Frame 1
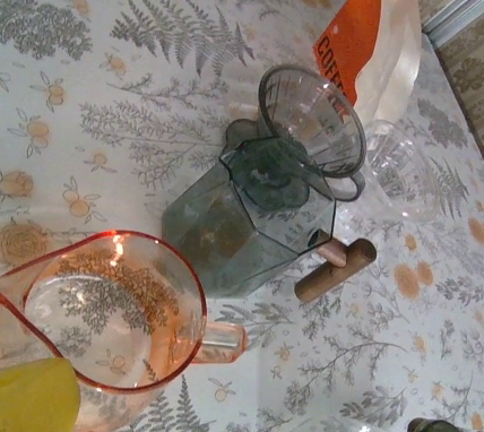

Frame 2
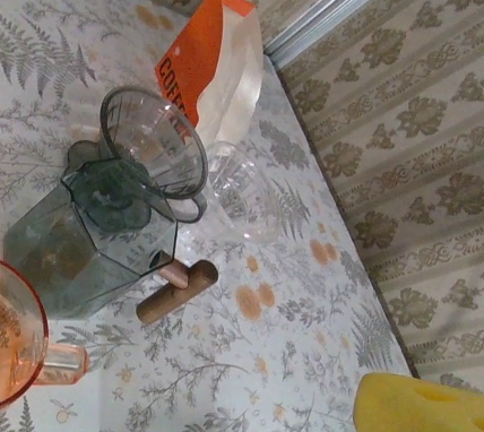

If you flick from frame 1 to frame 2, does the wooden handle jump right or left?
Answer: left
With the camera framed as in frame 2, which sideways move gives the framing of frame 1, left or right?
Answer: left
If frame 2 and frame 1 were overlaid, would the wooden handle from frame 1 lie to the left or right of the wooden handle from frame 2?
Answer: right
